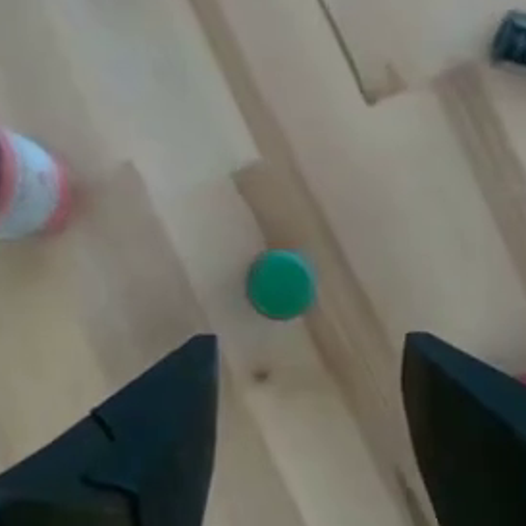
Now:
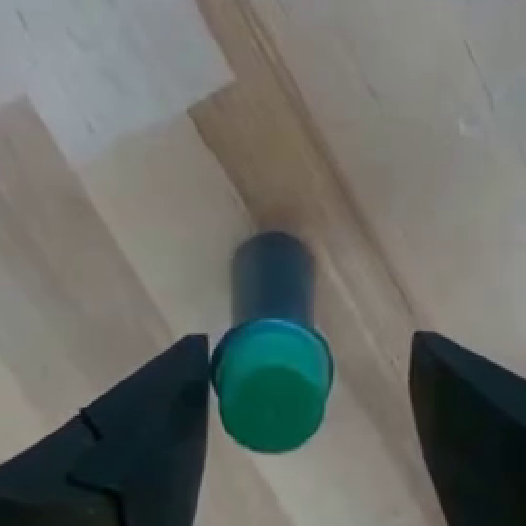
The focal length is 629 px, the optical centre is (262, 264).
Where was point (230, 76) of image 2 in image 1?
[257, 155]
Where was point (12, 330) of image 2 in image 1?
[98, 313]
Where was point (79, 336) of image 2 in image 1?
[144, 319]
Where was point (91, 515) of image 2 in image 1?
on the gripper
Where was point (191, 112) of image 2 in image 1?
[232, 175]
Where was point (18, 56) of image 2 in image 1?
[132, 137]
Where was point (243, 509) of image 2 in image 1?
[248, 463]
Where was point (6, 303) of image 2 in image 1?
[98, 293]
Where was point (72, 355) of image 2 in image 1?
[137, 333]
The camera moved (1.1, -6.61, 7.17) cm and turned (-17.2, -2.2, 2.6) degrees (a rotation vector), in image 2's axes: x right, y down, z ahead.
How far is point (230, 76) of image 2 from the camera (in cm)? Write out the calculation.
Match in image 1: (257, 155)
Lens distortion: small
With the camera's turn undone = (257, 155) rotated by (17.2, 2.2, -2.6) degrees = (272, -57)
Shift in y = -57 − 76 = -133 px
Pixels from centre = -57 − 264 = -321 px
Depth = (focal length × move down − pixels from centre × move ahead) ÷ shift = (629 × (-6.61) − (-321) × 7.17) ÷ (-133) = (-4157.69 − (-2301.57)) ÷ (-133) = -1856.12 ÷ (-133) = 14.0 cm
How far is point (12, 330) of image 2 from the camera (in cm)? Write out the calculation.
Match in image 1: (98, 313)
Lens distortion: small
With the camera's turn undone = (98, 313) rotated by (17.2, 2.2, -2.6) degrees = (119, 129)
Shift in y = 129 − 330 = -201 px
Pixels from centre = 129 − 264 = -135 px
Depth = (focal length × move down − pixels from centre × move ahead) ÷ shift = (629 × (-6.61) − (-135) × 7.17) ÷ (-201) = (-4157.69 − (-967.95)) ÷ (-201) = -3189.74 ÷ (-201) = 15.9 cm
